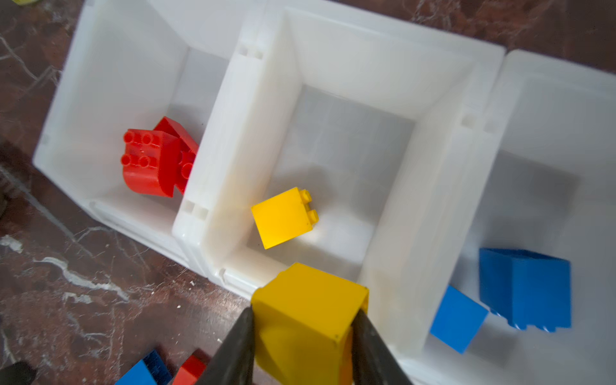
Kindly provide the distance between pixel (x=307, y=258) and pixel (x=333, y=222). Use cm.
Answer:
Close to 3.7 centimetres.
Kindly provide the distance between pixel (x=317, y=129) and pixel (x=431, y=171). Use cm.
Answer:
Close to 10.4 centimetres.
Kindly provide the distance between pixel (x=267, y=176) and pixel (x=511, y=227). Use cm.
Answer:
Close to 19.3 centimetres.
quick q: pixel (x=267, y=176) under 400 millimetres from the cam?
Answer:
yes
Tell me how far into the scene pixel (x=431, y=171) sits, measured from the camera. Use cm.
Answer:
That's 10.8 centimetres.
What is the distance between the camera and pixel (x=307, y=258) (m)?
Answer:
The depth is 0.188 metres.
